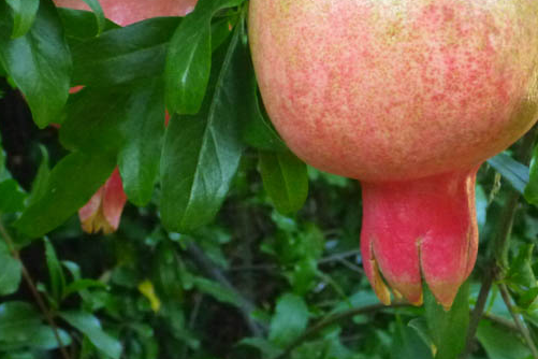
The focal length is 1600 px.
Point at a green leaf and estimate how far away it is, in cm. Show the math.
Location: (203, 149)
Endpoints: (179, 231), (240, 25)
Size in pixels = √((240 - 179)² + (231 - 25)²) = 215 px
True size ≈ 6.1 cm
Depth = focal length × true size / size in pixels = 1600 × 6.1 / 215 = 45.4 cm
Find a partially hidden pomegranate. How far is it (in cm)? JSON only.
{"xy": [407, 56], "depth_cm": 37.7}
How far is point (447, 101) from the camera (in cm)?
37.9
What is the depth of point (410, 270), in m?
0.423
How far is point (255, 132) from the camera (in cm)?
46.0
